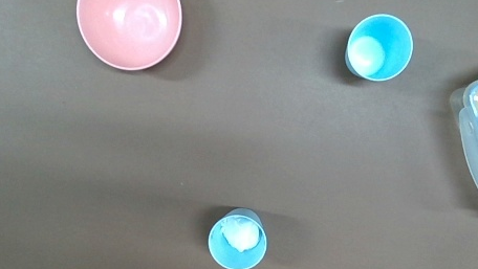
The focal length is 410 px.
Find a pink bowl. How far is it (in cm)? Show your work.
Location: (128, 7)
Opposite edges: (77, 13), (181, 13)
Size in the image = 181 - 77 = 104 px
True size ≈ 13.1 cm
Distance = focal length · true size / size in the image = 410 · 13.1 / 104 = 51.6 cm
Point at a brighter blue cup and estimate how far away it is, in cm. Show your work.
Location: (379, 47)
Opposite edges: (369, 80), (390, 15)
Size in the image = √((390 - 369)² + (80 - 15)²) = 68 px
True size ≈ 8.5 cm
Distance = focal length · true size / size in the image = 410 · 8.5 / 68 = 51.2 cm
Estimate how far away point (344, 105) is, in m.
0.567
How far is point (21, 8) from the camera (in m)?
0.556
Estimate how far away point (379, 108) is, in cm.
56.6
